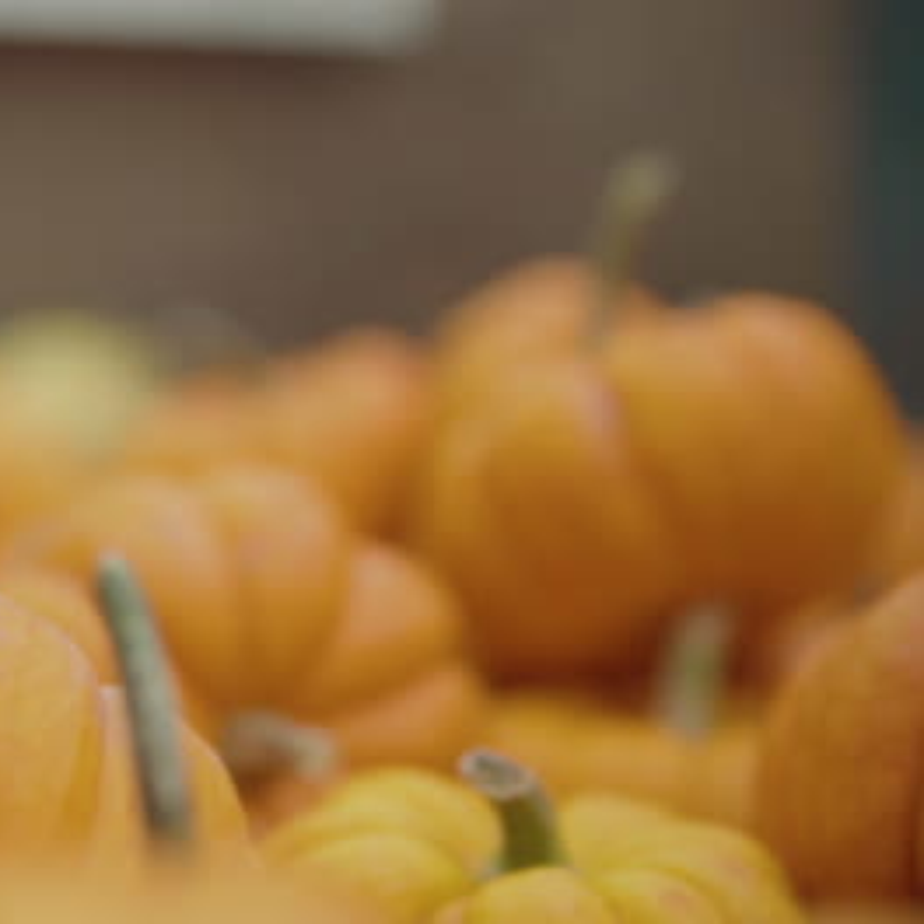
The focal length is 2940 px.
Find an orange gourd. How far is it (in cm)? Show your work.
Pixel: (271, 621)
Edges: (57, 512), (477, 729)
Apparent span = √((477 - 57)² + (729 - 512)²) = 473 px
True span ≈ 7.5 cm
Depth = focal length × true span / apparent span = 2940 × 7.5 / 473 = 46.6 cm
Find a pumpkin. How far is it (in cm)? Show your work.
Pixel: (652, 474)
Edges: (418, 544), (890, 400)
Apparent span = √((890 - 418)² + (544 - 400)²) = 493 px
True span ≈ 8.5 cm
Depth = focal length × true span / apparent span = 2940 × 8.5 / 493 = 50.7 cm
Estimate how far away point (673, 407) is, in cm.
50.2
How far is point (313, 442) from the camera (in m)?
0.591
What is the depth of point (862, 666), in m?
0.373
